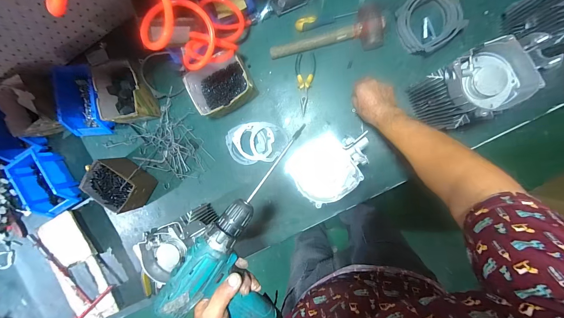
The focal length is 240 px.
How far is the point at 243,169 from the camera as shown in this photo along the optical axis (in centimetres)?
68.1

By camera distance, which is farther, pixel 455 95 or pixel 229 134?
pixel 229 134

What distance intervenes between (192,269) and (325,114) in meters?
0.482

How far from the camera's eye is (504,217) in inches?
9.91

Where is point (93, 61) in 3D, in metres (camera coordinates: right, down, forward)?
(-0.565, -0.292, 0.732)

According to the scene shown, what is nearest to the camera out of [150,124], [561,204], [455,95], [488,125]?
[455,95]

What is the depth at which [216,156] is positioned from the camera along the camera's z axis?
69.4 centimetres

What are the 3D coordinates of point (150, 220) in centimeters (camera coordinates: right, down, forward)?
(-40.5, 18.8, 74.9)

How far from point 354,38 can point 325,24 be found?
0.084m

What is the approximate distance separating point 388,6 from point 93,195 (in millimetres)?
911

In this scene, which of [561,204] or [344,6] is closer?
[344,6]

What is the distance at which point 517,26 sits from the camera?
52.3cm

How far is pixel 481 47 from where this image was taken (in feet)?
1.333

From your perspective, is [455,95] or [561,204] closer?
[455,95]

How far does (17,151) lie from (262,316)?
923mm

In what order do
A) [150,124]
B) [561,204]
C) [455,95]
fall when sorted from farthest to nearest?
[561,204] > [150,124] > [455,95]

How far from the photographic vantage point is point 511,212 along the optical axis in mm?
252

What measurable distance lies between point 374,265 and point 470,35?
0.581m

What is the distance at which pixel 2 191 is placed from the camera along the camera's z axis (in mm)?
783

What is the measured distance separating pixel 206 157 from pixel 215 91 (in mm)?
186

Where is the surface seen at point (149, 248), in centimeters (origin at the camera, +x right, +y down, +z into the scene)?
(-29.6, 19.9, 54.5)

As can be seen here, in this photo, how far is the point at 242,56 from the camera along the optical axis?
2.136 feet

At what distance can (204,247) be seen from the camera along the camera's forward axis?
0.336 meters
